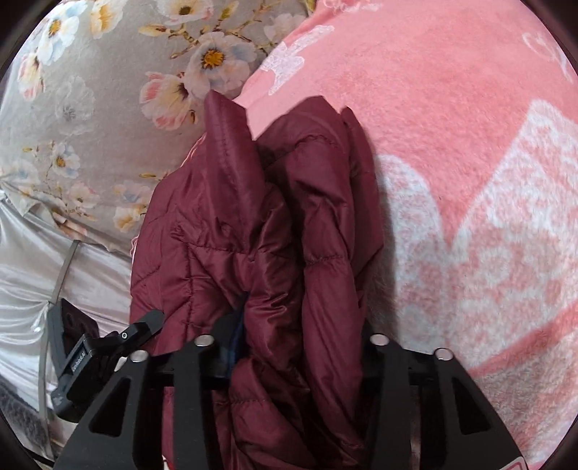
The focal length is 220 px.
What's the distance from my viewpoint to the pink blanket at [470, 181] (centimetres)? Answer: 8.2
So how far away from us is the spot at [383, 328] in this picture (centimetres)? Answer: 9.8
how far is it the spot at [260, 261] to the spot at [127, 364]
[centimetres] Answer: 7.2
